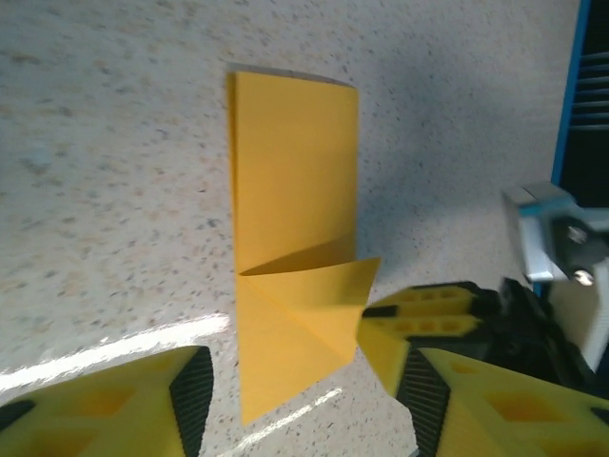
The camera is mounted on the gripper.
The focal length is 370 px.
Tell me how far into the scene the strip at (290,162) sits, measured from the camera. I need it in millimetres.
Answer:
204 millimetres
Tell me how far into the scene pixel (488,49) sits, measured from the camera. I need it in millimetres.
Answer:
349 millimetres
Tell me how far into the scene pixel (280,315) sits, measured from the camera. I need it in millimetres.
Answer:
217 millimetres
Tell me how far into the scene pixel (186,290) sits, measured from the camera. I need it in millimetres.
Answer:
174 millimetres
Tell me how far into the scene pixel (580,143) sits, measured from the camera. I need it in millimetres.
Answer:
594 millimetres
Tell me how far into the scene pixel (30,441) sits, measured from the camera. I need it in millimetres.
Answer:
57 millimetres
